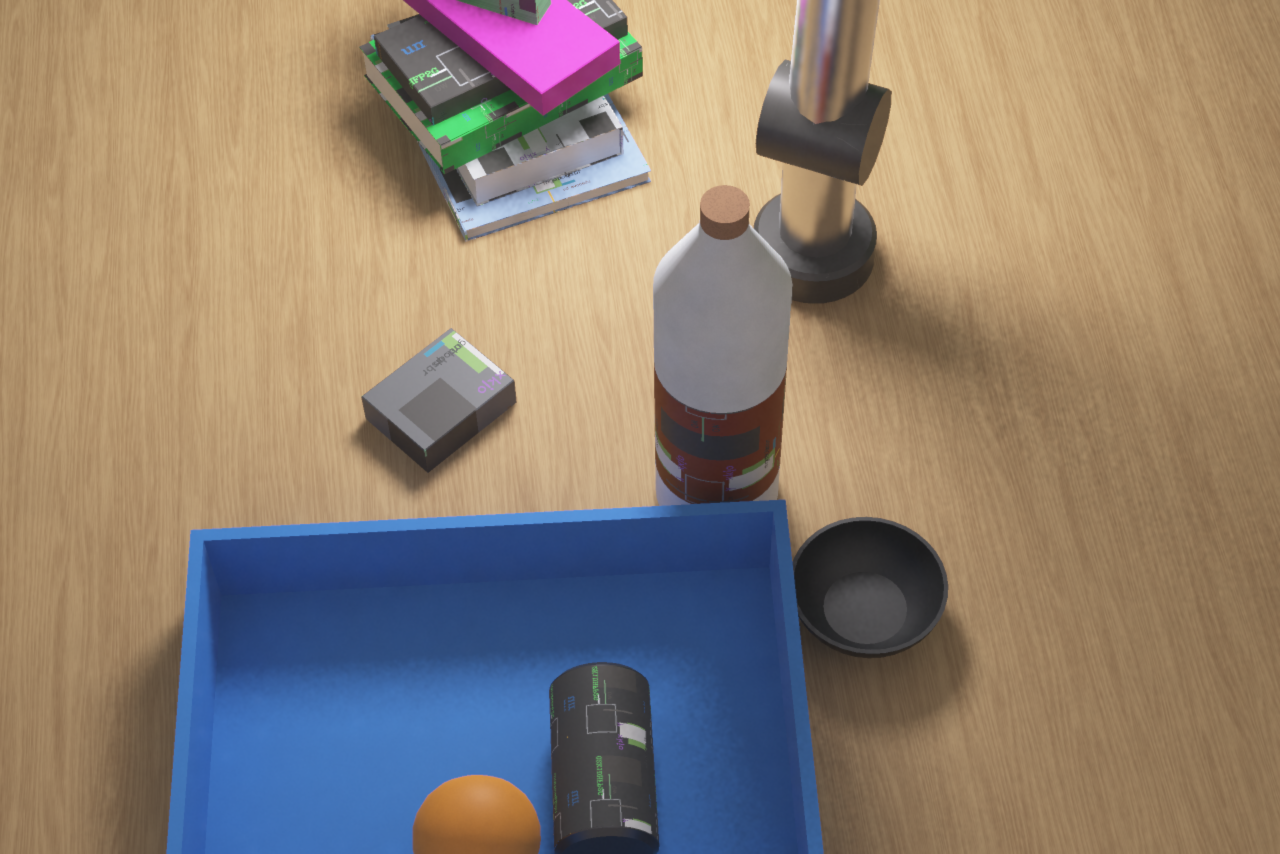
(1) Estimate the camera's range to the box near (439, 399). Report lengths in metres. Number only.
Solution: 1.61
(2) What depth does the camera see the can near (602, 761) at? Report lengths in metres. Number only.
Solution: 1.40
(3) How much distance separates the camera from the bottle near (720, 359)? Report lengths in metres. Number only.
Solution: 1.40
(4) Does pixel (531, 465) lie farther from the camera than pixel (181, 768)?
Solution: yep
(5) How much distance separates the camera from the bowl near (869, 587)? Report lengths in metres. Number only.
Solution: 1.54
